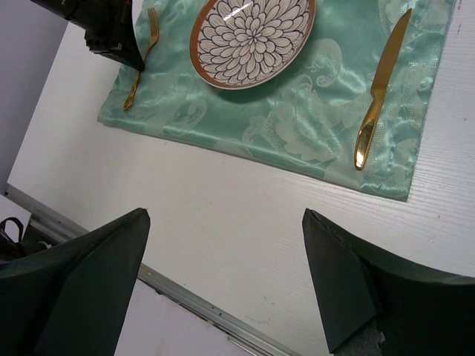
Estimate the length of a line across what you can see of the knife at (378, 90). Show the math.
Physical size ≈ 20.4 cm
Edges: (355, 167), (401, 17)
Apparent size = √((401 - 355)² + (167 - 17)²) = 157 px
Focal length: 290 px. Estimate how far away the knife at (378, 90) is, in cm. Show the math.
Distance from the camera = focal length × physical size / apparent size = 290 × 20.4 / 157 = 37.7 cm
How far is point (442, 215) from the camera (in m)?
0.315
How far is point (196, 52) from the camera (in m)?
0.478
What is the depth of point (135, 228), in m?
0.129
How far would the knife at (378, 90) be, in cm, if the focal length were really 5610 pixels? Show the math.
Distance from the camera = focal length × physical size / apparent size = 5610 × 20.4 / 157 = 728.9 cm
